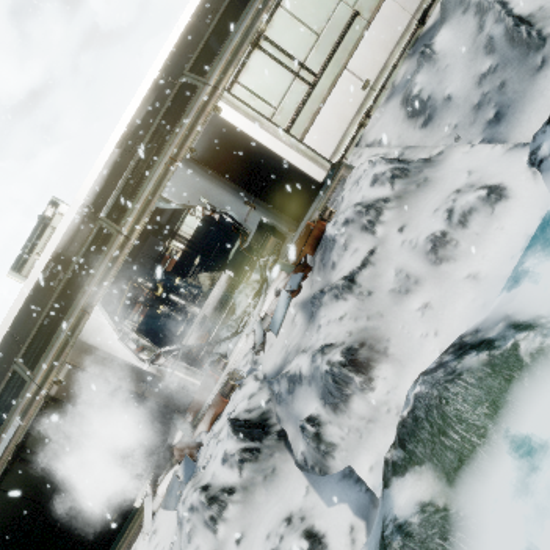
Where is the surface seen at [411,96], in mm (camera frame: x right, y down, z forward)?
(2529, -3265, 9108)

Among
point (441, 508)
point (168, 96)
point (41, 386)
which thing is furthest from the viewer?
point (168, 96)

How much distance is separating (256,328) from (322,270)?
1.88 meters

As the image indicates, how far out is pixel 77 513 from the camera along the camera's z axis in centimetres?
1086

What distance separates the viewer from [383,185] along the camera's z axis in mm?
7880

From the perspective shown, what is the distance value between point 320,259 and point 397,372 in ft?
9.98

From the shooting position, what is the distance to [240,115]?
34.8ft

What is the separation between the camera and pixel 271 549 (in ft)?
20.0

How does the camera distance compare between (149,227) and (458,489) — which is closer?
(458,489)

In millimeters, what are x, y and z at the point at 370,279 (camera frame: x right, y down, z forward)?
(1409, 76, 7175)

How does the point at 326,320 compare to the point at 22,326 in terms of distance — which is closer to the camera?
the point at 326,320

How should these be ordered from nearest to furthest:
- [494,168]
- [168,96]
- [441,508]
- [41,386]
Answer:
[441,508] < [494,168] < [41,386] < [168,96]

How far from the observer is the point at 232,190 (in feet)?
34.6

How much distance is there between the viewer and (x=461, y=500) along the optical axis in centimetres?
451

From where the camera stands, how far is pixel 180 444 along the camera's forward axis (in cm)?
1019

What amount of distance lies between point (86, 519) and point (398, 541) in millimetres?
8602

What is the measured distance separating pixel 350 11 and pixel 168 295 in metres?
10.6

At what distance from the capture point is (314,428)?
21.5ft

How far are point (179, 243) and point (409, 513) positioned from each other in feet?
50.1

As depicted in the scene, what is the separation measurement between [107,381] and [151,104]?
260 inches

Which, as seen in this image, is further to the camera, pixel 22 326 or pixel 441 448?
pixel 22 326

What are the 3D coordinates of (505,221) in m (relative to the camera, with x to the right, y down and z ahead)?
(2.88, -0.66, 6.00)

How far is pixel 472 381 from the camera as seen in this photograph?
479 cm
